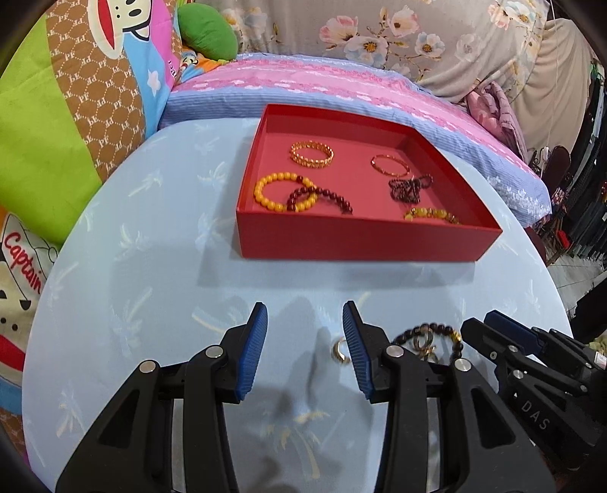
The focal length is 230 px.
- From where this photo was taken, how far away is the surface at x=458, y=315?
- 16.3 cm.
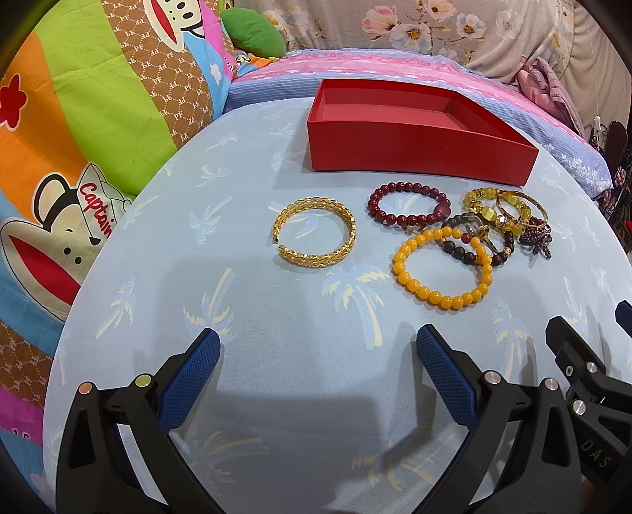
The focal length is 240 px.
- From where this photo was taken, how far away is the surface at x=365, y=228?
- 16.7 cm.
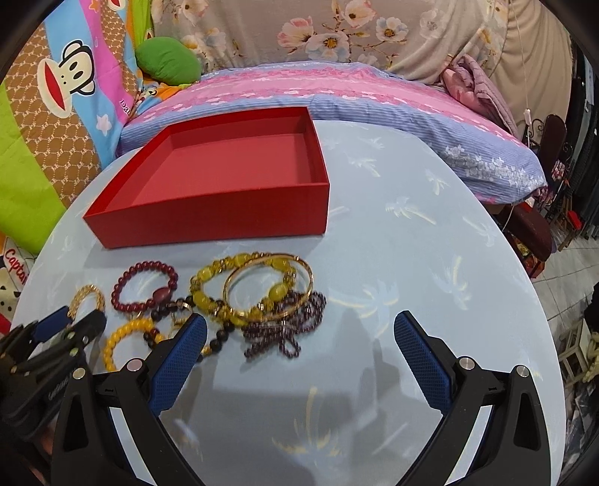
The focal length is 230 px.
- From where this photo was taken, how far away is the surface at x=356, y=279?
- 16.7 cm.
